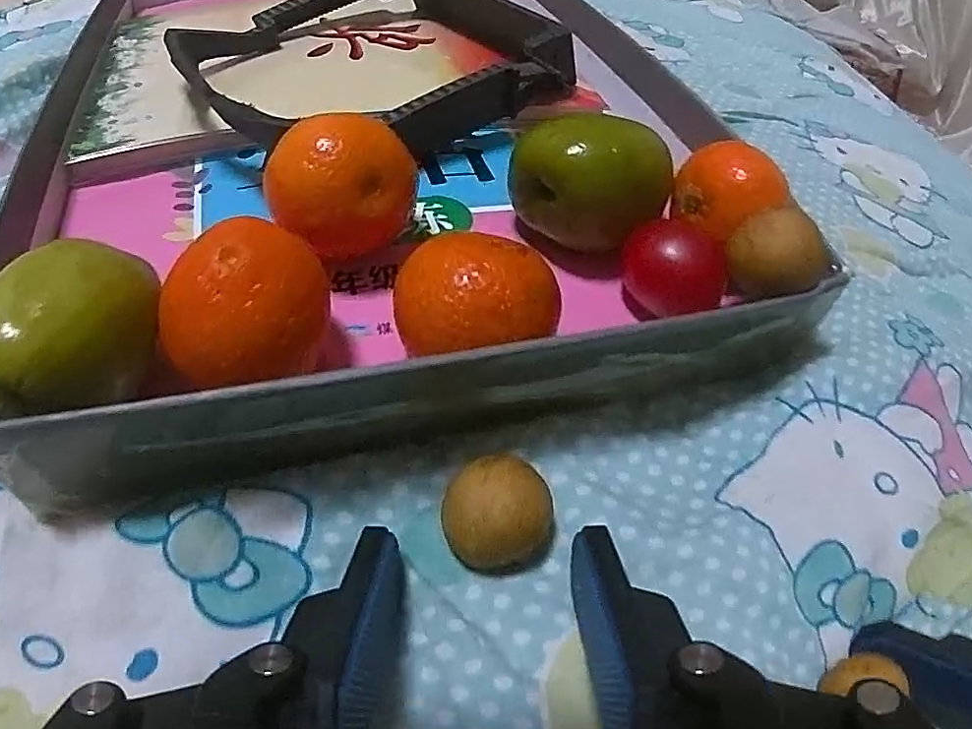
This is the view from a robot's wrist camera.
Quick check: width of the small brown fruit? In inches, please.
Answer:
0.9 inches
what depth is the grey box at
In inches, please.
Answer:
4.7 inches
